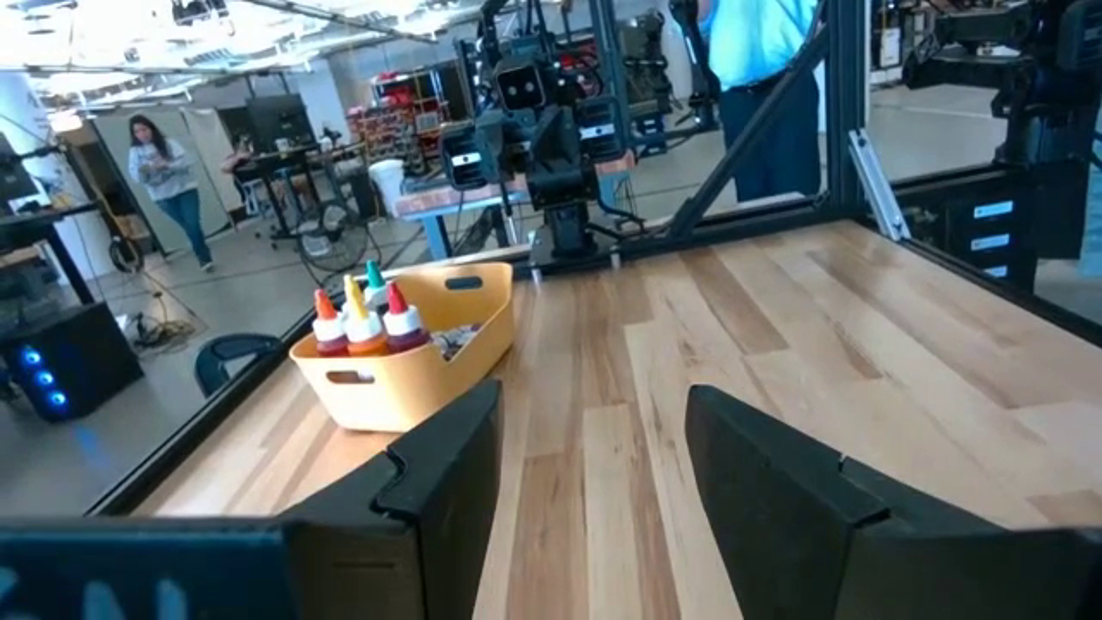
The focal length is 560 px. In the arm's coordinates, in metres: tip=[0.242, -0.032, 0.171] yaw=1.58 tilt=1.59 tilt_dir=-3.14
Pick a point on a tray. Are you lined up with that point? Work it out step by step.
Tray: at (415, 369)
Going straight down, the gripper lands: below the picture
Offset right in the picture ≈ -0.142 m
Offset up in the picture ≈ 0.299 m
Picture right, in the arm's axes = (cos(yaw), sin(yaw)) = (cos(1.58), sin(1.58)) = (-0.009, 1.000)
Picture up, in the arm's axes = (-sin(yaw), cos(yaw)) = (-1.000, -0.009)
Move = offset right × picture right + offset up × picture up = -0.142 × (-0.009, 1.000) + 0.299 × (-1.000, -0.009) = (-0.298, -0.145) m
Target = tip + move = (0.242, -0.032) + (-0.298, -0.145) = (-0.056, -0.177) m
Length of the move = √((-0.298)² + (-0.145)²) = 0.331 m
Lined up (within 0.02 m)? 0.331 ≥ 0.02, so no
